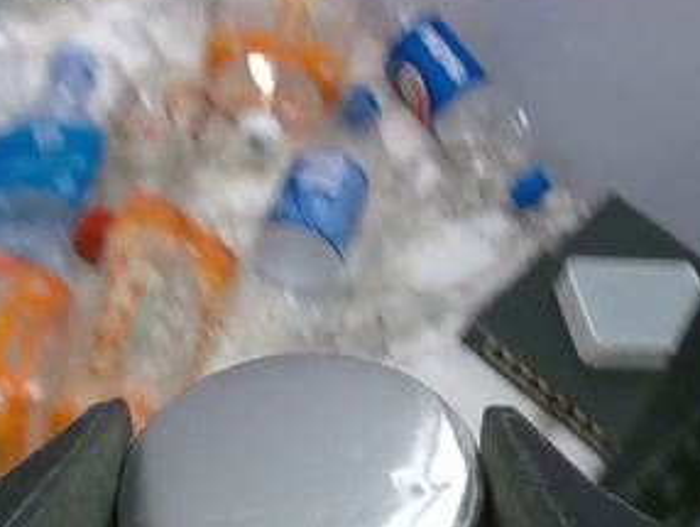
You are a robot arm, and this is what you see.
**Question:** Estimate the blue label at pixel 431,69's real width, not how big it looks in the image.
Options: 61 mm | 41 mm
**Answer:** 61 mm

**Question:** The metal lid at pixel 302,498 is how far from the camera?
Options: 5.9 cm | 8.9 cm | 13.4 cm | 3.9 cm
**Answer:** 13.4 cm

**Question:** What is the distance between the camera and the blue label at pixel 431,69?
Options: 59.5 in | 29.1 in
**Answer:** 29.1 in

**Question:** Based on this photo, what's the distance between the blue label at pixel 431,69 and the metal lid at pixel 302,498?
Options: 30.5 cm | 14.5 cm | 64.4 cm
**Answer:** 64.4 cm

